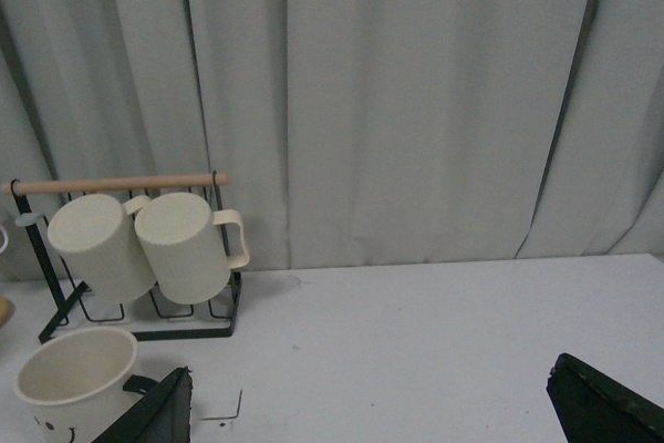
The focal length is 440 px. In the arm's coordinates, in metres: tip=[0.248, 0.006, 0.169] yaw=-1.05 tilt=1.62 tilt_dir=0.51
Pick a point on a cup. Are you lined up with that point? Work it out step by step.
Cup: at (74, 382)
Spot straight below the gripper: below the image
Gap right in the image ≈ -0.231 m
Gap up in the image ≈ 0.224 m
Image right, in the arm's axes = (cos(yaw), sin(yaw)) = (cos(-1.05), sin(-1.05)) = (0.498, -0.867)
Image up, in the arm's axes = (-sin(yaw), cos(yaw)) = (0.867, 0.498)
Move = gap right · image right + gap up · image up = -0.231 · (0.498, -0.867) + 0.224 · (0.867, 0.498) = (0.079, 0.312) m
Goal = tip + move = (0.248, 0.006) + (0.079, 0.312) = (0.327, 0.318) m
Distance to move = √(0.079² + 0.312²) = 0.322 m
Lined up (within 0.02 m)? 0.322 ≥ 0.02, so no
